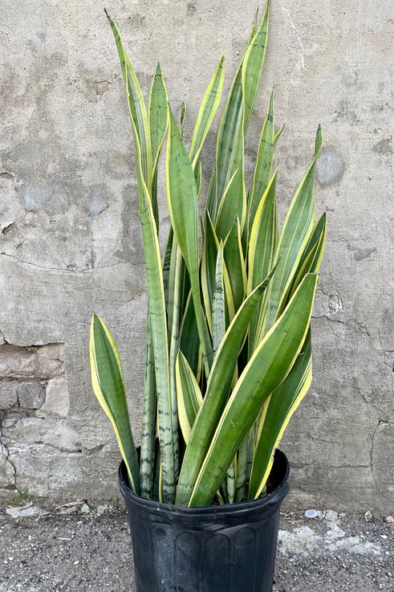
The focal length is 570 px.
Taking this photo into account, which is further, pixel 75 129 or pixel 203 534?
pixel 75 129

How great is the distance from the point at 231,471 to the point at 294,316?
45 cm

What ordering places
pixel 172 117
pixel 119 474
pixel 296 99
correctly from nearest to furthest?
pixel 172 117, pixel 119 474, pixel 296 99

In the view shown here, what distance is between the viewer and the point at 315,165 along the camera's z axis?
65.6 inches

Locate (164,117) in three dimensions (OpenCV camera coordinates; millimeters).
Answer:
(-76, -414, 1337)

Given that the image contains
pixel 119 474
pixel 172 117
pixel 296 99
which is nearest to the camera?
pixel 172 117

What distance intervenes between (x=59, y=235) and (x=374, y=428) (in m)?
1.14

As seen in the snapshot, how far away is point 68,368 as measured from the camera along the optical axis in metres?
1.81

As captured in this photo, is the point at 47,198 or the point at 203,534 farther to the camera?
the point at 47,198

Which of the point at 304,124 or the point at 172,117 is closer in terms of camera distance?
the point at 172,117

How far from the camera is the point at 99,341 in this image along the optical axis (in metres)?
1.32

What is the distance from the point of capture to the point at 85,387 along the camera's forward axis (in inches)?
71.3

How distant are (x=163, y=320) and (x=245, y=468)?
41 centimetres

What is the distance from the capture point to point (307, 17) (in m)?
1.60

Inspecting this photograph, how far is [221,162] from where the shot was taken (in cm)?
147

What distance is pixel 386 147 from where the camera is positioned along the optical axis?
1629mm

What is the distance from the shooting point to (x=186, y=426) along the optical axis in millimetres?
1277

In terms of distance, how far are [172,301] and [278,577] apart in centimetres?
83

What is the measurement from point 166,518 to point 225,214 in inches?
27.7

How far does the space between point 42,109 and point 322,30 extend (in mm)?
830

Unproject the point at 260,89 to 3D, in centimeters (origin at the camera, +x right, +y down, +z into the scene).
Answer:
(18, -59, 163)

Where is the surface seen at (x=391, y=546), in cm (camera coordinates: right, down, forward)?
(58, 74, 164)

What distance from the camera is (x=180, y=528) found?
1234mm
